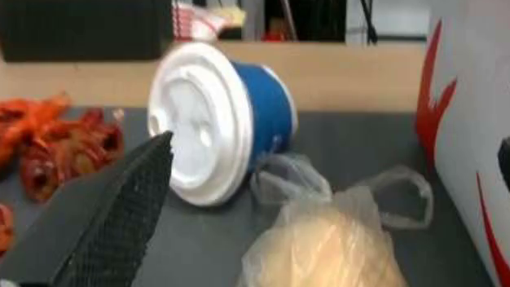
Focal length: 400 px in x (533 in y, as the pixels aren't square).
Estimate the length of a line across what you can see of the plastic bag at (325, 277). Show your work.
Physical size ≈ 8.2 cm
Edge pixels: (243, 268), (407, 286)
Apparent size = √((407 − 243)² + (286 − 268)²) = 165 px
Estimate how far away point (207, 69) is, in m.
0.280
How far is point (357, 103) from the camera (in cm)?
46.0
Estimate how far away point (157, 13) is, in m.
0.573
